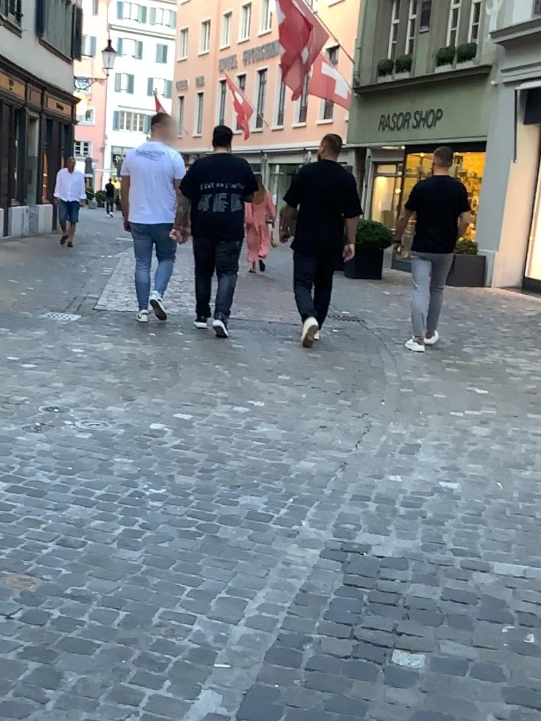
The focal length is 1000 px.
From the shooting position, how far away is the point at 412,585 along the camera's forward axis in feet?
11.0

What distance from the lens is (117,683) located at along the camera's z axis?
250 centimetres

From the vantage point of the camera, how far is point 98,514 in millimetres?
3707

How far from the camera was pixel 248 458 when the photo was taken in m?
4.69

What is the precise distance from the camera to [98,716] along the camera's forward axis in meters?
2.33

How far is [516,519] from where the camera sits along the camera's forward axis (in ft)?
13.5

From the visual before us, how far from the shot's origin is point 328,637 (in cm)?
291

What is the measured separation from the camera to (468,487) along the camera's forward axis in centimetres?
453
